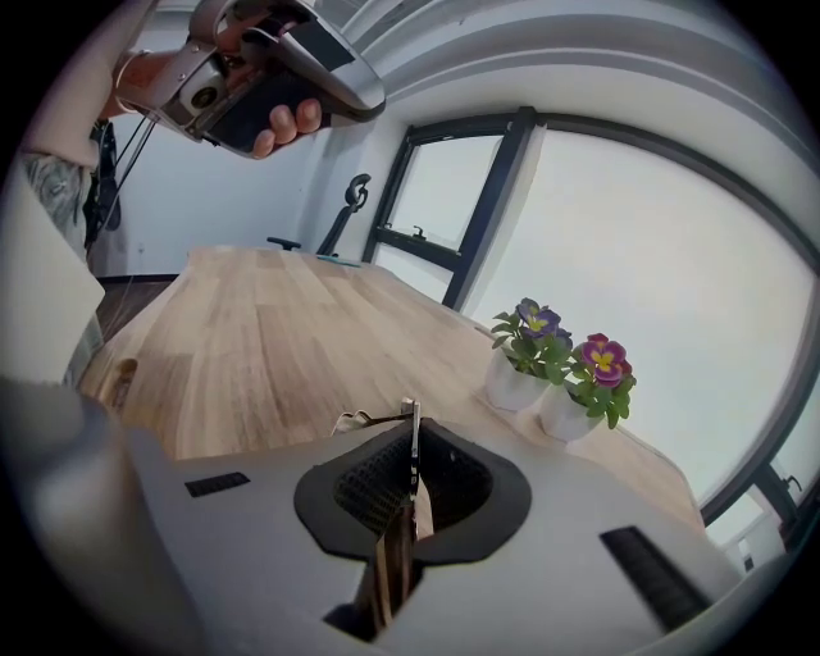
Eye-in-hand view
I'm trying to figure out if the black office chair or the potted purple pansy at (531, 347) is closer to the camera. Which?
the potted purple pansy

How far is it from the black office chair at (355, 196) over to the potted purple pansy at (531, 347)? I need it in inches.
43.5 inches

